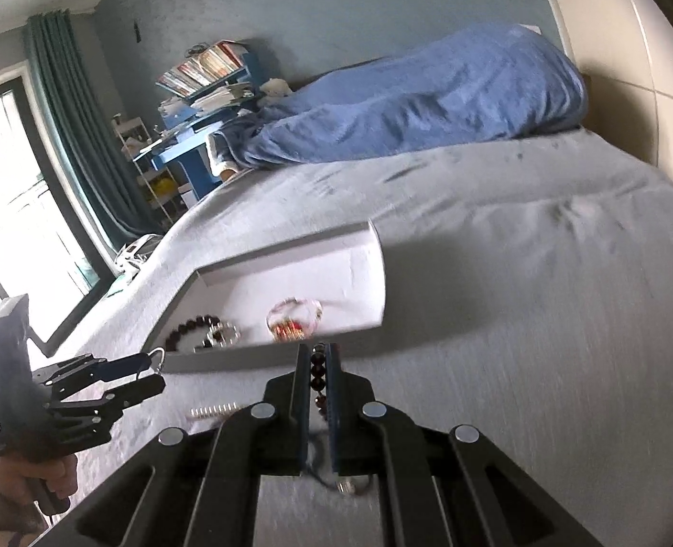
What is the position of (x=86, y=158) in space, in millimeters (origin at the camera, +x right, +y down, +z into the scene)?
(-1676, -817, 1347)

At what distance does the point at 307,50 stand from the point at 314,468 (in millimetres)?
1887

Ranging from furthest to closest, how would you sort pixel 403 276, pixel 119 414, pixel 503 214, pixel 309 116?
pixel 309 116, pixel 503 214, pixel 403 276, pixel 119 414

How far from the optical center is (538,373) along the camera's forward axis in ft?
0.585

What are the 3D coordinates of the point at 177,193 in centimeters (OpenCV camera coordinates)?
(-125.4, -64.7, 203.7)

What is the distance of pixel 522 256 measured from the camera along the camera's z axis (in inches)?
11.38

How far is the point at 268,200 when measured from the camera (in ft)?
2.437

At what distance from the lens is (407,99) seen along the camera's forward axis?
0.815m

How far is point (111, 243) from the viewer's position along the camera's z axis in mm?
1603

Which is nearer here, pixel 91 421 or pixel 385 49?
pixel 91 421

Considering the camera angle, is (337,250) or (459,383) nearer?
(459,383)

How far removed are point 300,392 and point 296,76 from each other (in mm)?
1876

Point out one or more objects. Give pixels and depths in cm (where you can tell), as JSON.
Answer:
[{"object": "bangle", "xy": [157, 354]}, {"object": "blue duvet", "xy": [414, 103], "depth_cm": 80.6}, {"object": "dark bead bracelet", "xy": [319, 371]}]

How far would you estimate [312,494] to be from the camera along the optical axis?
0.159 meters

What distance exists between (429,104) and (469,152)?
0.281 meters

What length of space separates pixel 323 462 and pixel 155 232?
2.182m

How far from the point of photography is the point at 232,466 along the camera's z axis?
0.049 metres

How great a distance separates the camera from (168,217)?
2.004m
